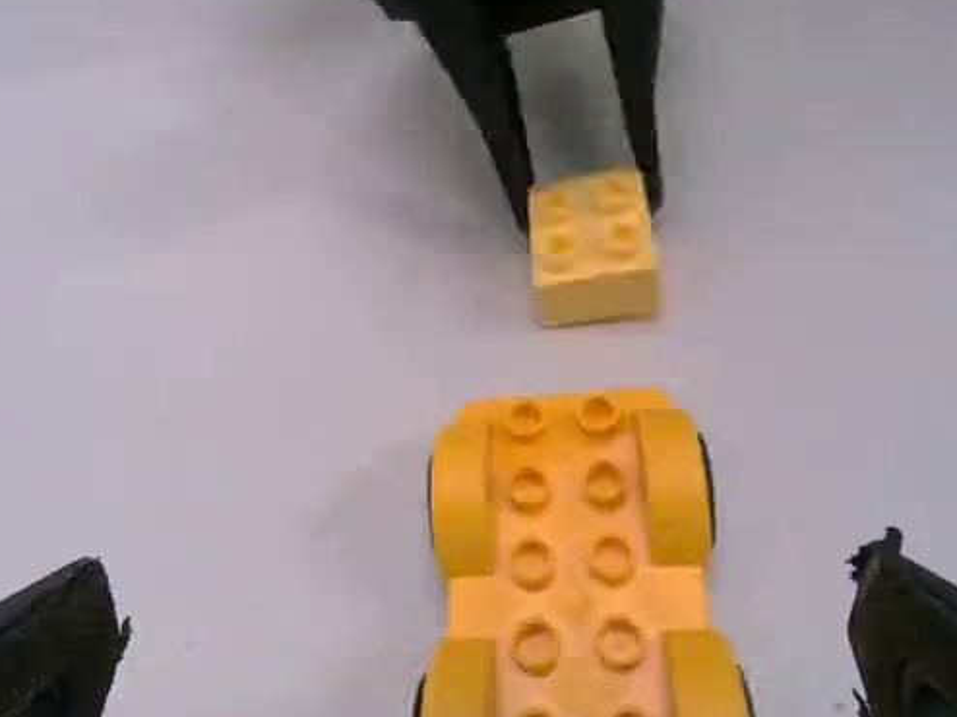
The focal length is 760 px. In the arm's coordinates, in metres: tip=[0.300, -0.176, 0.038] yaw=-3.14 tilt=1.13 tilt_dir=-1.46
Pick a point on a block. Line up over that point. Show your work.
Block: pixel (591, 239)
Where the gripper would land: (549, 690)
Gap right in the picture ≈ 0.017 m
Gap up in the picture ≈ 0.111 m
Picture right, in the arm's axes = (cos(yaw), sin(yaw)) = (cos(-3.14), sin(-3.14)) = (-1.000, -0.002)
Picture up, in the arm's axes = (-sin(yaw), cos(yaw)) = (0.002, -1.000)
Move = gap right × picture right + gap up × picture up = 0.017 × (-1.000, -0.002) + 0.111 × (0.002, -1.000) = (-0.017, -0.111) m
Goal = tip + move = (0.300, -0.176) + (-0.017, -0.111) = (0.283, -0.287) m
Distance to move = √((-0.017)² + (-0.111)²) = 0.112 m
Already lined up (within 0.02 m)? 0.112 ≥ 0.02, so no
